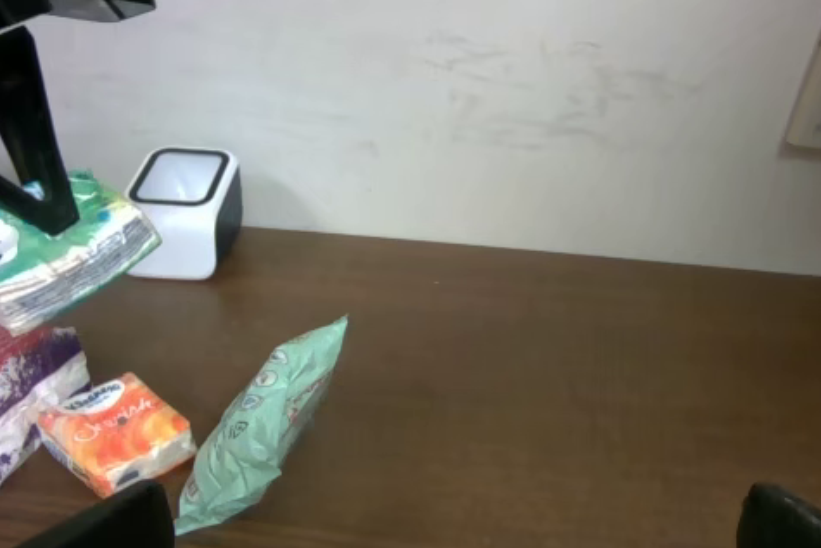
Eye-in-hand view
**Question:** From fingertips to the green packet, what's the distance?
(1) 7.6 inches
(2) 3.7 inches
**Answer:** (1)

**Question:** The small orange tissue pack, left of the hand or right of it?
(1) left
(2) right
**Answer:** (1)

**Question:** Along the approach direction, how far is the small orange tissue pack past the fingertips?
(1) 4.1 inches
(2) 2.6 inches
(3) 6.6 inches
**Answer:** (3)

